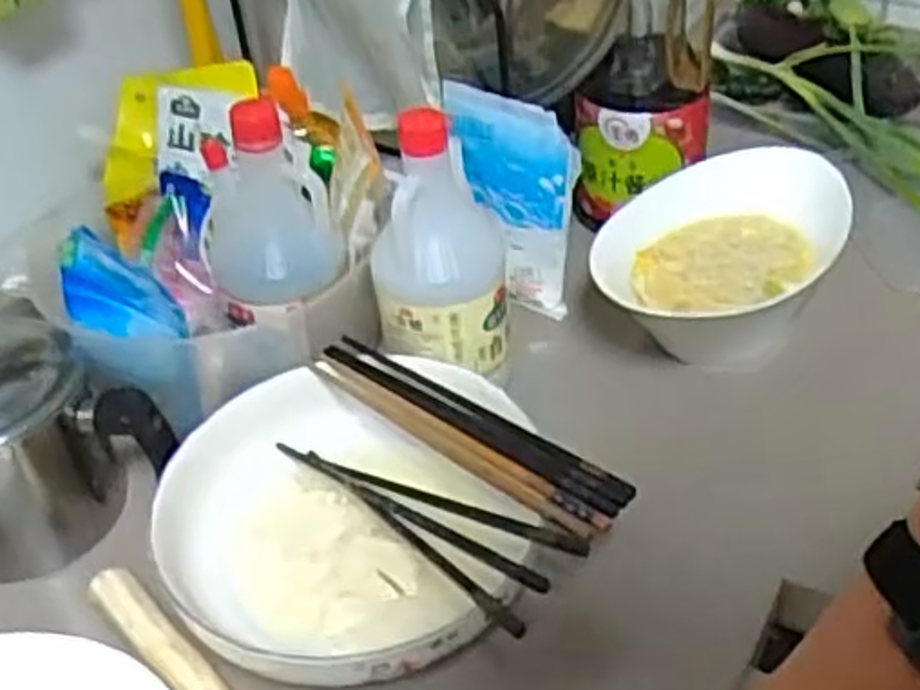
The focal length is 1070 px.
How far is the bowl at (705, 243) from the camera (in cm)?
80.1
